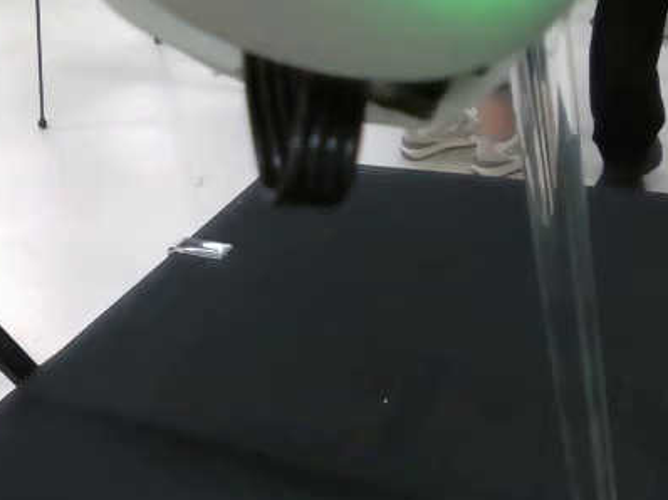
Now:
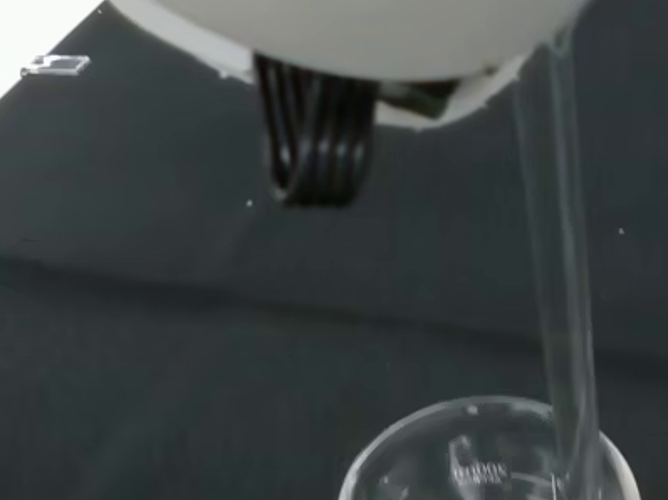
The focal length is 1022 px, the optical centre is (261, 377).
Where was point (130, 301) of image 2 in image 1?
[275, 481]
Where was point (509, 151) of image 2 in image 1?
[624, 382]
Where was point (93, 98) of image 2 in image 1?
[235, 283]
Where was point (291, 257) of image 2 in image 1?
[424, 457]
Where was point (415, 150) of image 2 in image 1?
[537, 369]
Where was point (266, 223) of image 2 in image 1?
[400, 422]
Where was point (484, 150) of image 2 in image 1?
[601, 377]
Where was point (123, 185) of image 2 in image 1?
[265, 369]
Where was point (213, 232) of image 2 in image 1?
[351, 424]
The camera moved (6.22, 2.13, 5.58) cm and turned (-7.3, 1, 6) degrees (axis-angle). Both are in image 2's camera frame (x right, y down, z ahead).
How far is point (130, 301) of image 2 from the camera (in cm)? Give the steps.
Same point in image 1: (275, 481)
Lens distortion: small
With the camera's turn undone = (275, 481) rotated by (7.3, -1, -6) degrees = (261, 350)
Parallax in x = 261 − 130 = 131 px
Pixels from centre = 261 − 261 = 0 px
Depth = (focal length × move right − pixels from centre × move ahead) / parallax = (1022 × 6.22 − 0 × 5.58) / 131 = (6356.84 − 0) / 131 = 6356.84 / 131 = 48.5 cm
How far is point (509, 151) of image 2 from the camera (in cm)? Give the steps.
Same point in image 1: (624, 382)
Lens distortion: small
With the camera's turn undone = (624, 382) rotated by (7.3, -1, -6) degrees = (599, 214)
Parallax in x = 599 − 509 = 90 px
Pixels from centre = 599 − 261 = 338 px
Depth = (focal length × move right − pixels from centre × move ahead) / parallax = (1022 × 6.22 − 338 × 5.58) / 90 = (6356.84 − 1886.04) / 90 = 4470.8 / 90 = 49.7 cm
